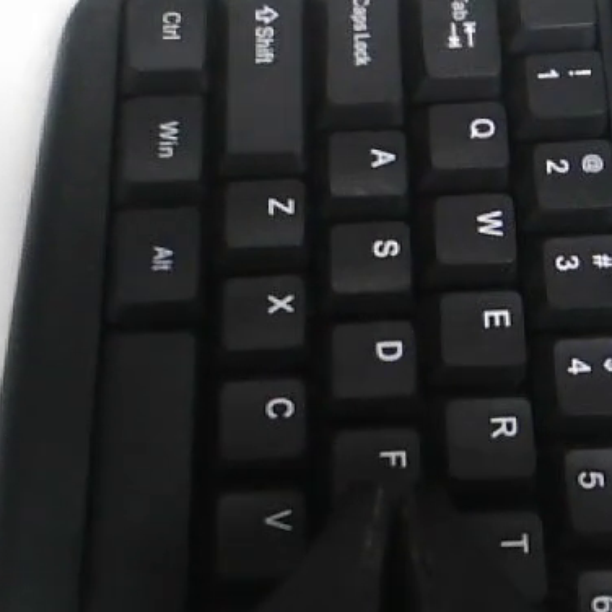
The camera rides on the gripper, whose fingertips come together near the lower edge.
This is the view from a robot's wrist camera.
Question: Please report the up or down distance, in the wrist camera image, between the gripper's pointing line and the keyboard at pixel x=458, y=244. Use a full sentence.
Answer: From the hand camera's perspective, the keyboard is offset from the gripper centerline by 4.3 centimetres up.

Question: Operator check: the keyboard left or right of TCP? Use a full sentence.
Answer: Horizontally, the keyboard is offset from the gripper to the right.

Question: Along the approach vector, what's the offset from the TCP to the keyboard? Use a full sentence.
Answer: Measured along the approach axis, the fingertips are short of the keyboard by 4.1 centimetres.

